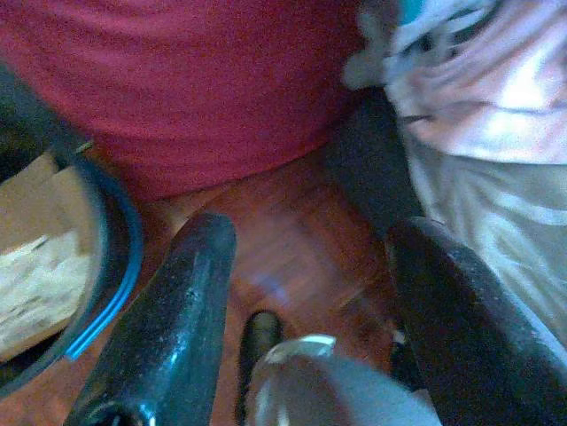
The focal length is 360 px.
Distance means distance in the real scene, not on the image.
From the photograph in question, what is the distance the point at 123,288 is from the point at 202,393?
0.442 meters

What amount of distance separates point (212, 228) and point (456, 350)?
0.058 meters

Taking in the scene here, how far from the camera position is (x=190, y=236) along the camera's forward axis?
0.267ft

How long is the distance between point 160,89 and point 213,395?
0.279 m

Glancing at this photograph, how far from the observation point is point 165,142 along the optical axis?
0.386m

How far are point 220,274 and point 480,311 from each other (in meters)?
0.051

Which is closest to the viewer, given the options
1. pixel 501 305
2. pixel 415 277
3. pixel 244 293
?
pixel 501 305

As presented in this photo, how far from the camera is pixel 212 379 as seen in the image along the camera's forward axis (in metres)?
0.073

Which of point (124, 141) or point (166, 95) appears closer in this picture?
point (166, 95)

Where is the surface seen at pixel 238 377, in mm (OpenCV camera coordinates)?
(-74, 273, 585)

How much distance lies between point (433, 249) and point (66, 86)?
31.0 centimetres

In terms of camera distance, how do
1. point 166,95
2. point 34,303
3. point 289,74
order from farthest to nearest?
point 34,303 > point 289,74 > point 166,95

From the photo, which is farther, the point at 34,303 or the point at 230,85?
the point at 34,303

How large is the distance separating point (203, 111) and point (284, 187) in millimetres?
316

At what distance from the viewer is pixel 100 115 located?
324 mm

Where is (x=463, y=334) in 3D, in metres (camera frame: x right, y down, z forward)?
(0.033, 0.023, 0.065)

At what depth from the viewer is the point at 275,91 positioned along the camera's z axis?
1.229 ft

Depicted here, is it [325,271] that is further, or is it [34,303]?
[325,271]

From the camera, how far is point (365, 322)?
64.0 cm

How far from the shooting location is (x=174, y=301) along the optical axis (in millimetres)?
63

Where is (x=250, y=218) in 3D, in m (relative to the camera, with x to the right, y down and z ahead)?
(-0.061, 0.013, 0.639)

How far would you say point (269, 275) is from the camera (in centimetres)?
63.1

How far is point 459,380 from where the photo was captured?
6.7 cm
